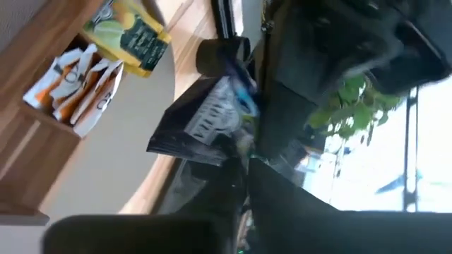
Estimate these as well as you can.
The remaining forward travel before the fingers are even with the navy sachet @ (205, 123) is 6 millimeters.
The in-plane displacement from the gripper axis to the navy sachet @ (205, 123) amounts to 19 millimeters to the left and 20 millimeters up.
